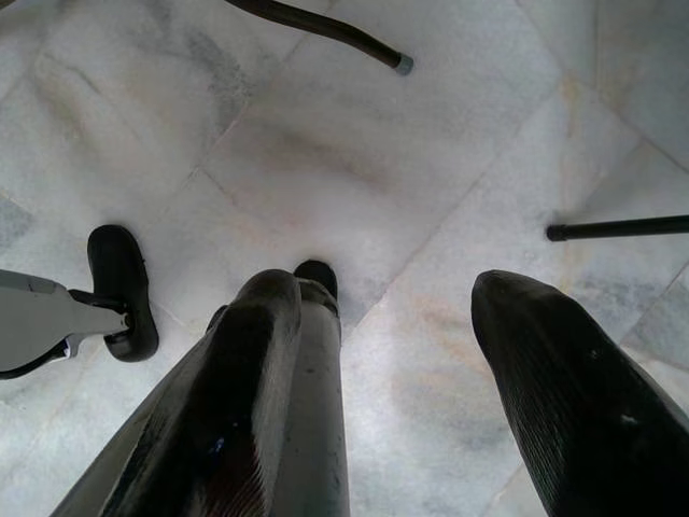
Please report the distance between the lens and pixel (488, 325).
approximately 9.3 cm
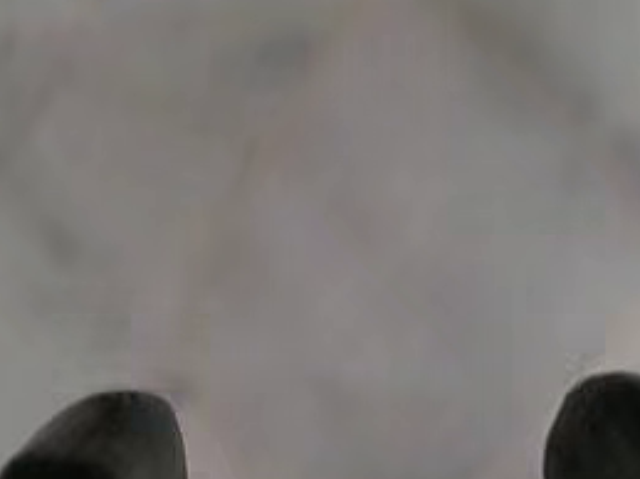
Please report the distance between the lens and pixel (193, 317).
approximately 70.0 cm
